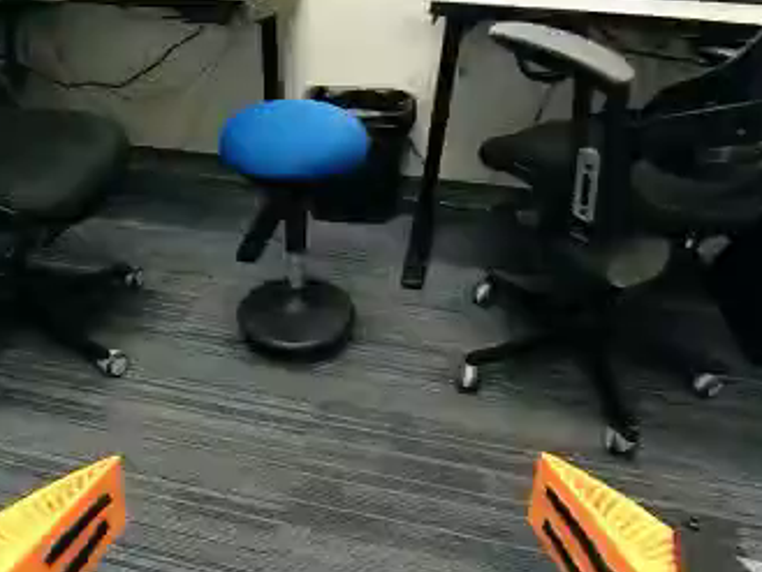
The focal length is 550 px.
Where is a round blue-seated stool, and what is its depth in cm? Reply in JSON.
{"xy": [288, 147], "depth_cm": 110.2}
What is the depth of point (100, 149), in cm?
120.1
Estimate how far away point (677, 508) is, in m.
1.138
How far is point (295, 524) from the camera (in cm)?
110.4
